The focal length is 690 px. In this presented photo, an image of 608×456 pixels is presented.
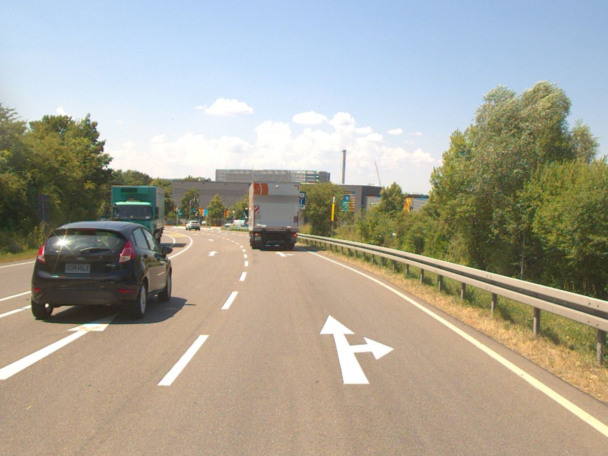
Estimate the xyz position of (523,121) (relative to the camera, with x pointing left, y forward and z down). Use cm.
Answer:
(-1199, 3723, -554)

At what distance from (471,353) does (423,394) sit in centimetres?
229

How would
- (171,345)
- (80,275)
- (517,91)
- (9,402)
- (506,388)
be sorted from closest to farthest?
(9,402) < (506,388) < (171,345) < (80,275) < (517,91)

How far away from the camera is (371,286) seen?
669 inches

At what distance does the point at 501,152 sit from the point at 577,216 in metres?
7.86

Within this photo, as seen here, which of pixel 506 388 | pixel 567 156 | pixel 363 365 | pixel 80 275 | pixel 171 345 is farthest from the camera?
pixel 567 156

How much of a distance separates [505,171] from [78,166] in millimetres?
32790

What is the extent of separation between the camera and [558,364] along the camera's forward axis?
7.58 m

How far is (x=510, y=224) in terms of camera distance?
35232mm

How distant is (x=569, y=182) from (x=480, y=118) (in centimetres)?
866

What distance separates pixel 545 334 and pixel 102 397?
6.23 meters

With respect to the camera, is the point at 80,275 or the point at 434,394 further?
the point at 80,275

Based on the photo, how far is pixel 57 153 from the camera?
4934cm

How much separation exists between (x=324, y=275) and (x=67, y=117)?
50.9 metres

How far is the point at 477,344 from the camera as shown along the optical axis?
8.96 meters

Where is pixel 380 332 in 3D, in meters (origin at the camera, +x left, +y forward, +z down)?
(-1.10, 9.85, 1.42)

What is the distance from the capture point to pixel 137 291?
10.4 meters

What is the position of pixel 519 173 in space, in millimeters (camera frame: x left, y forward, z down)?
(-11260, 35665, -2701)

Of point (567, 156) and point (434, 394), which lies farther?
point (567, 156)

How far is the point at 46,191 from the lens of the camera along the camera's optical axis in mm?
44566

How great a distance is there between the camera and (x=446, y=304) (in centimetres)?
1314

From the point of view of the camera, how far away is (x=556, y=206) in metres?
30.8
